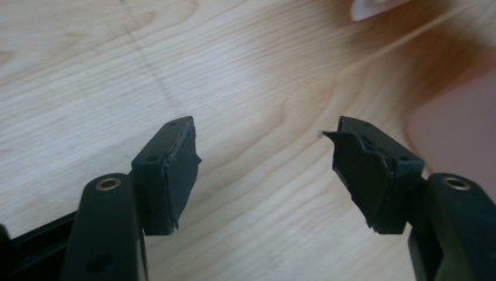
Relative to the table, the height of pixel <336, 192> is 0 mm.
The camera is 149 mm above the table.
